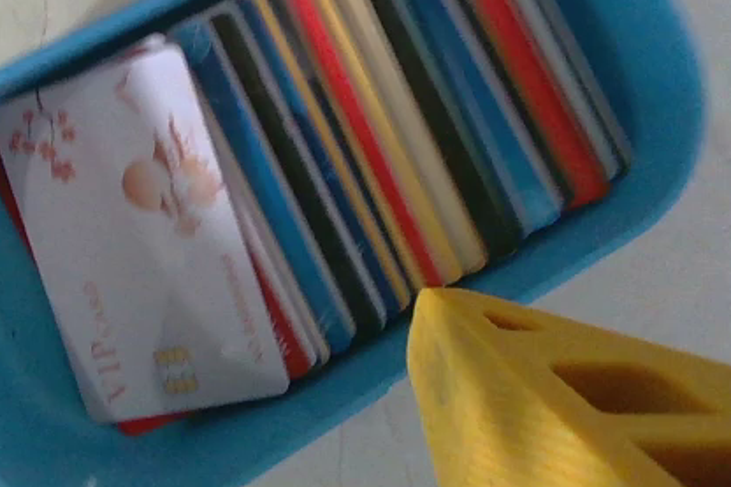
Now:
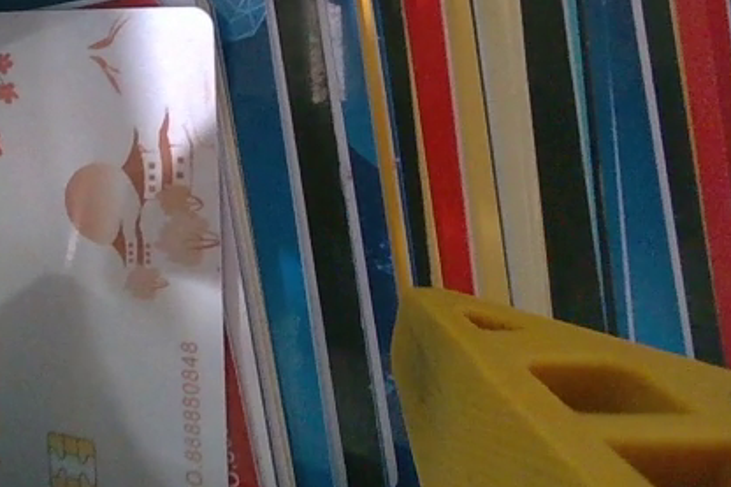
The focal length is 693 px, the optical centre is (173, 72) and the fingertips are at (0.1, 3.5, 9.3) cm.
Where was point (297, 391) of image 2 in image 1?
[302, 267]
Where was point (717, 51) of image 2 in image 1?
out of view
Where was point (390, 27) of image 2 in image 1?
[291, 30]
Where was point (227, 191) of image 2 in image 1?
[219, 151]
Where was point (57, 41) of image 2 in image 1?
[92, 92]
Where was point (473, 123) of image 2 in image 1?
[360, 74]
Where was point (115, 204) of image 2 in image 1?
[154, 183]
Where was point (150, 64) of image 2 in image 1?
[152, 89]
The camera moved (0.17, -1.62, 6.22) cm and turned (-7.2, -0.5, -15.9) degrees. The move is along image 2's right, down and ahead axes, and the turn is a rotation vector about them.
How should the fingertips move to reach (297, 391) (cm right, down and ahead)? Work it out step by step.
Match in image 1: (302, 267)
Lens distortion: small
With the camera's turn undone = (302, 267) rotated by (7.2, 0.5, 15.9) degrees = (259, 205)
Shift in y = 205 - 391 = -186 px
Pixels from centre = 205 - 72 = 133 px
Depth = (focal length * move down - pixels from centre * move ahead) / shift = (693 * (-1.62) - 133 * 6.22) / (-186) = (-1122.66 - 827.26) / (-186) = -1949.92 / (-186) = 10.5 cm
Right of the camera = (x - centre x) * depth / focal length = (297 - 173) * 10.5 / 693 = 1.9 cm
Down from the camera = (y - centre y) * depth / focal length = (391 - 72) * 10.5 / 693 = 4.8 cm
From the fingertips = (right, down, depth) - fingertips = (1.9, 4.8, 10.5) - (0.1, 3.5, 9.3) = (1.8, 1.3, 1.2) cm
Between the fingers? maybe
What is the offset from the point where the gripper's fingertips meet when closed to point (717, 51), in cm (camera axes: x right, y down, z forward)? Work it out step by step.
Match in image 1: out of view, so can't triangulate
Depth ≈ 10.9 cm
Right of the camera = (x - centre x) * depth / focal length = (717 - 173) * 10.9 / 693 = 8.6 cm
Down from the camera = (y - centre y) * depth / focal length = (51 - 72) * 10.9 / 693 = -0.3 cm
From the fingertips = (right, down, depth) - fingertips = (8.6, -0.3, 10.9) - (0.1, 3.5, 9.3) = (8.5, -3.8, 1.6) cm
Between the fingers? no
